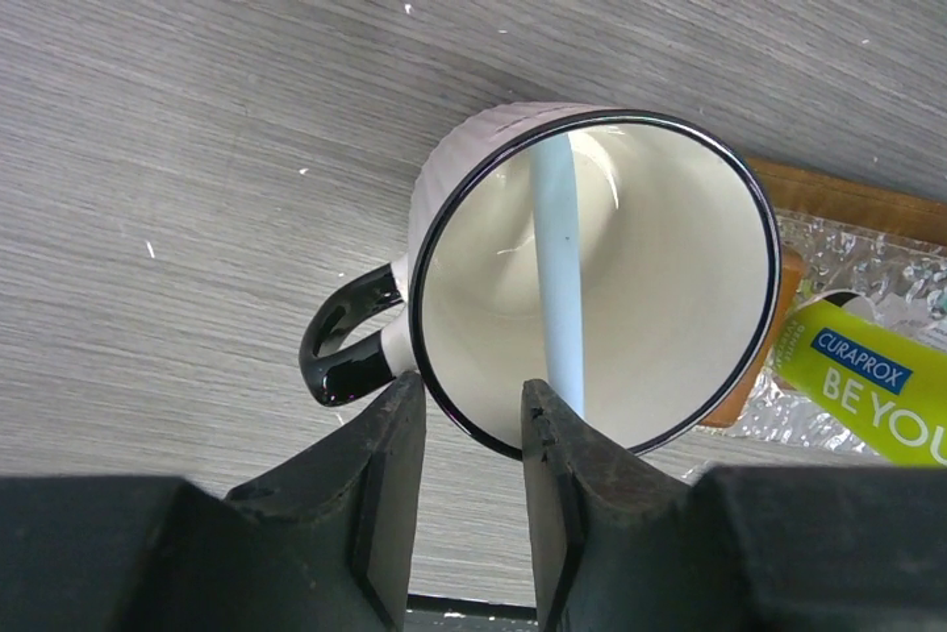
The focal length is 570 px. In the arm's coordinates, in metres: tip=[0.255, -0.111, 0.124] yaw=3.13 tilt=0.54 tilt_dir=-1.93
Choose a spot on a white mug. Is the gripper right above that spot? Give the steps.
White mug: at (679, 231)
Going straight down, the gripper lands at: (470, 387)
Gap right in the picture ≈ 0.066 m
Gap up in the picture ≈ 0.035 m
Picture right, in the arm's axes = (cos(yaw), sin(yaw)) = (cos(3.13), sin(3.13)) = (-1.000, 0.012)
Picture up, in the arm's axes = (-sin(yaw), cos(yaw)) = (-0.012, -1.000)
Move = gap right × picture right + gap up × picture up = 0.066 × (-1.000, 0.012) + 0.035 × (-0.012, -1.000) = (-0.066, -0.034) m
Goal = tip + move = (0.255, -0.111) + (-0.066, -0.034) = (0.189, -0.145) m
Distance to move = √((-0.066)² + (-0.034)²) = 0.074 m
Lined up (within 0.02 m)? 0.074 ≥ 0.02, so no
